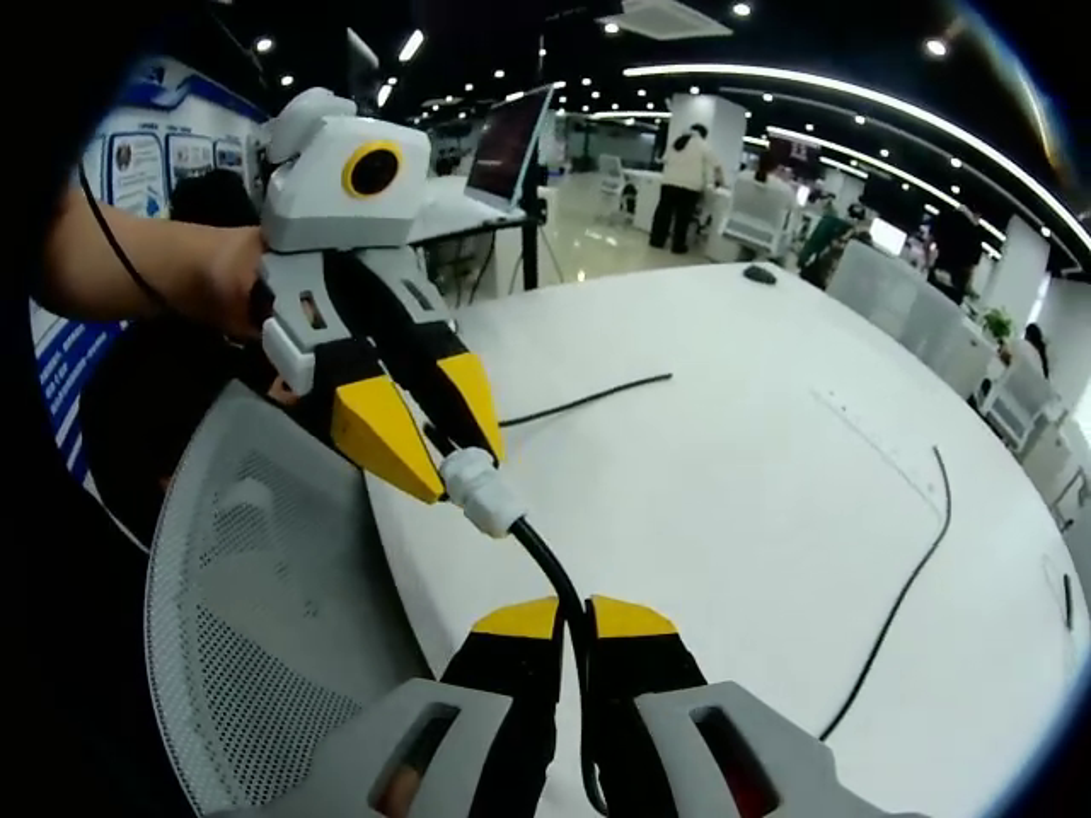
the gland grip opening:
1.7 cm
